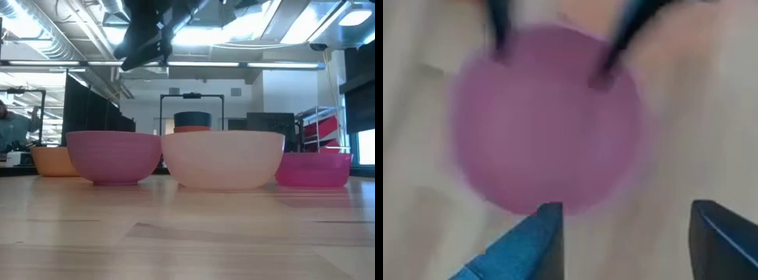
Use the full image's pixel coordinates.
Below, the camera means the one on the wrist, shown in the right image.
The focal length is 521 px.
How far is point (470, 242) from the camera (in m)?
0.44
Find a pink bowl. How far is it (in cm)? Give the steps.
Pixel: (542, 120)
Opposite edges: (465, 178), (628, 71)
Size in the image = √((628 − 465)² + (178 − 71)²) = 195 px
True size ≈ 15.2 cm
Depth = focal length × true size ÷ size in the image = 521 × 15.2 ÷ 195 = 40.6 cm
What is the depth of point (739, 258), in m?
0.08
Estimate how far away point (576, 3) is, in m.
0.47
